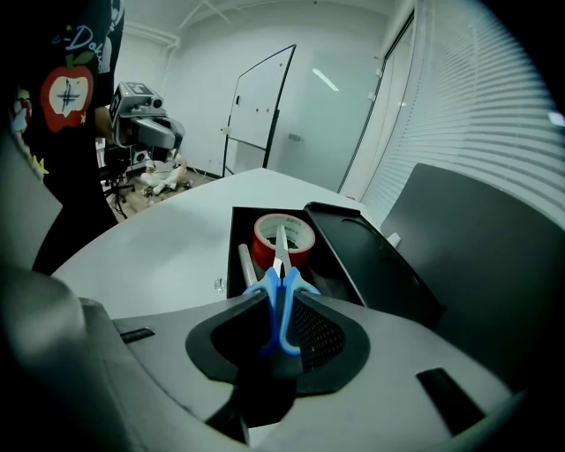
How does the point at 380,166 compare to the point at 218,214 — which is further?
the point at 380,166

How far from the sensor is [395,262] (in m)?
0.16

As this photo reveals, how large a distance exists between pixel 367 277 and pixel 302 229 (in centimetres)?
11.8

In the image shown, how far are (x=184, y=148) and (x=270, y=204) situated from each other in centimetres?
304.6

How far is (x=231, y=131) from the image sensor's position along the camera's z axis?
1.50 metres

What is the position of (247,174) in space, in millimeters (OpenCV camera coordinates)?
(-151, -219, 552)

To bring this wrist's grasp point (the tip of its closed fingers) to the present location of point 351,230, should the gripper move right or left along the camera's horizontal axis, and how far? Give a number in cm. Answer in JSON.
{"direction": "right", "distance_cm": 12.4}

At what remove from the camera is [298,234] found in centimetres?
22.3

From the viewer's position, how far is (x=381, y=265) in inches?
5.99

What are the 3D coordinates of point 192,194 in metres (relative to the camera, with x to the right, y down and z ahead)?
(-0.238, -0.079, 0.313)

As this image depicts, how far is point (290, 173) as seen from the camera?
1748mm

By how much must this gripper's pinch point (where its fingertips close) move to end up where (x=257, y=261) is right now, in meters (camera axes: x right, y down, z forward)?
(-0.028, -0.001, 0.073)

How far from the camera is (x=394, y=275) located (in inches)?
5.46

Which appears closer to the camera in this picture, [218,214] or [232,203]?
[218,214]

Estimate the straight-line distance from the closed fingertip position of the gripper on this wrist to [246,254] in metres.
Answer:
0.08

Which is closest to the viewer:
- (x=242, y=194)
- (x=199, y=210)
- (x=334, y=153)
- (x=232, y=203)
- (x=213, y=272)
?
(x=213, y=272)

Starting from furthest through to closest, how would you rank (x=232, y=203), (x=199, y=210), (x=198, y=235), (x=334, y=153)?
(x=334, y=153) > (x=232, y=203) > (x=199, y=210) > (x=198, y=235)

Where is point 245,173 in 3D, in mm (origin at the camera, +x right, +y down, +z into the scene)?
(-160, -224, 553)

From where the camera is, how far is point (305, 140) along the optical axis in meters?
1.48

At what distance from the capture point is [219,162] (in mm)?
2090

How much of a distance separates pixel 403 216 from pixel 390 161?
1.201 feet

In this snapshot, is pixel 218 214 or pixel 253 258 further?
pixel 218 214

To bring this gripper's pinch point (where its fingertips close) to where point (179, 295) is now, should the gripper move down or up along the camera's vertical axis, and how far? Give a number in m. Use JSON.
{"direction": "down", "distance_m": 0.032}

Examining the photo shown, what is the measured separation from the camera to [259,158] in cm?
178.6

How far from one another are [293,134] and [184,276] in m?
1.83

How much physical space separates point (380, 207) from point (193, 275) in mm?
622

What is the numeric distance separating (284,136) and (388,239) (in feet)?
5.72
